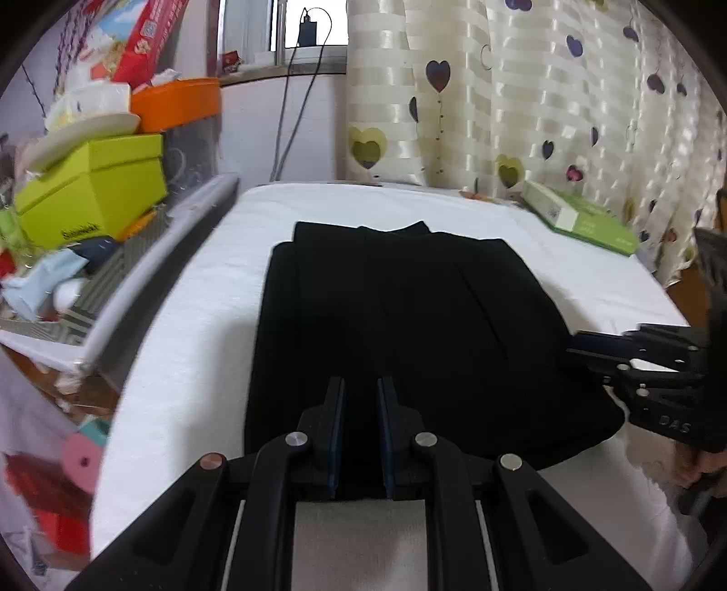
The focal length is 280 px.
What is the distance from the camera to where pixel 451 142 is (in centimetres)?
39.8

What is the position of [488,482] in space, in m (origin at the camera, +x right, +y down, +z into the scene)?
(0.035, 0.046, 0.060)

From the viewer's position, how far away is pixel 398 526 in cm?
10.2

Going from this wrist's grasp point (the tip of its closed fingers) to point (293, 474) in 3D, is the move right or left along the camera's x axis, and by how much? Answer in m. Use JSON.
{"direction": "left", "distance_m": 0.018}

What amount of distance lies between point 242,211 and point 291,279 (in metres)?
0.20

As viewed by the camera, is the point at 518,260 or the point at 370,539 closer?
the point at 370,539

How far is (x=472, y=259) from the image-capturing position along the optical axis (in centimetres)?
21.3

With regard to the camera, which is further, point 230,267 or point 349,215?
point 349,215

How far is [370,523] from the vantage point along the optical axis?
4.04 inches

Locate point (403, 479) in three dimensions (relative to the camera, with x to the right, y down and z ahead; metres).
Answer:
(0.012, 0.044, 0.064)

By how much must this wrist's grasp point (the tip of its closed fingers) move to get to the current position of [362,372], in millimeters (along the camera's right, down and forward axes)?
(2, -6, 4)

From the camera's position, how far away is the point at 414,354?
0.485 ft

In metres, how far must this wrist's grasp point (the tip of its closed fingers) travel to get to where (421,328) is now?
0.06

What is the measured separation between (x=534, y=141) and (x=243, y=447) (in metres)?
0.65

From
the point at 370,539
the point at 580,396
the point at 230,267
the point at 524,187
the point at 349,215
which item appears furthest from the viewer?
the point at 524,187

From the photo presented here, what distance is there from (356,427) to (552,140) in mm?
628

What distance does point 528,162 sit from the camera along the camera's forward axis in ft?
1.43

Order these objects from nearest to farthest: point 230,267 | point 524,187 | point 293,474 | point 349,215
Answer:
point 293,474, point 230,267, point 349,215, point 524,187

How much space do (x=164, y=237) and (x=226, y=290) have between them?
0.630 ft

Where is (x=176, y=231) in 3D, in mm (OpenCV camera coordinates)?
(-249, -113, 314)

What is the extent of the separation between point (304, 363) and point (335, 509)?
76 mm

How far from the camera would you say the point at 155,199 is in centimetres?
29.4

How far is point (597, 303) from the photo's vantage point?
9.13 inches

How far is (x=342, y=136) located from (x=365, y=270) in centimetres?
42.0

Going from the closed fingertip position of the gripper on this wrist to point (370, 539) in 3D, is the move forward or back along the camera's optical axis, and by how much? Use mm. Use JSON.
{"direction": "back", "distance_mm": 34}

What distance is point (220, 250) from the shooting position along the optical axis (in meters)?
0.25

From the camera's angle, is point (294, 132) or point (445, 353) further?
point (294, 132)
